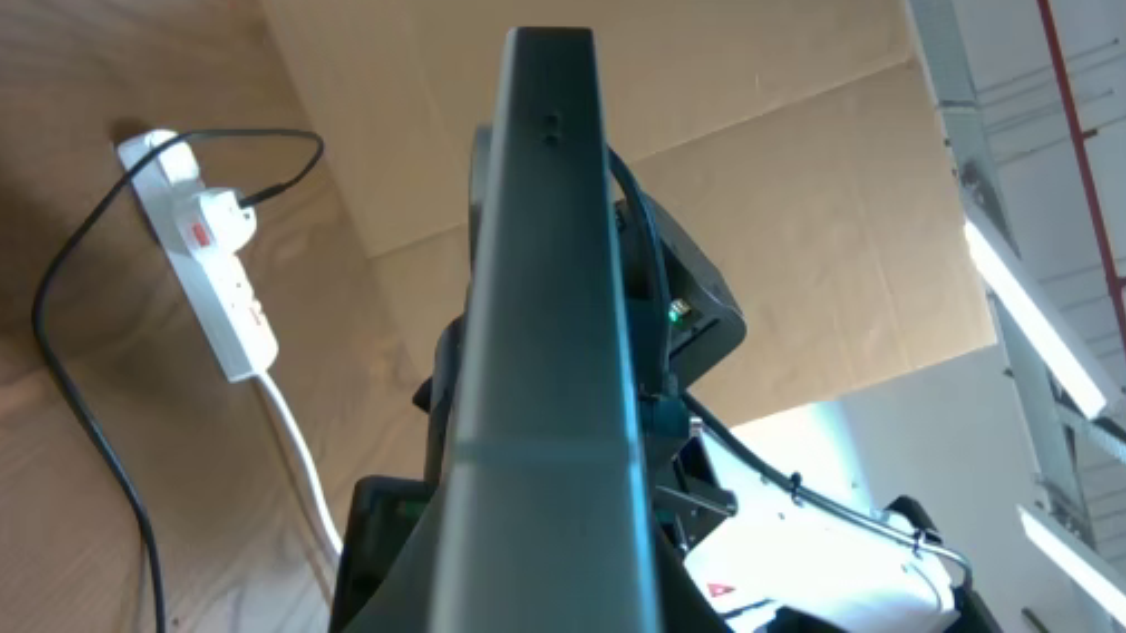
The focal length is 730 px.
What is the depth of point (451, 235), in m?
1.00
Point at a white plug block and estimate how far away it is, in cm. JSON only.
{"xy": [183, 208], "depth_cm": 54.3}
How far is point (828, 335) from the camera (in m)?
0.99
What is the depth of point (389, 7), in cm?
93.0
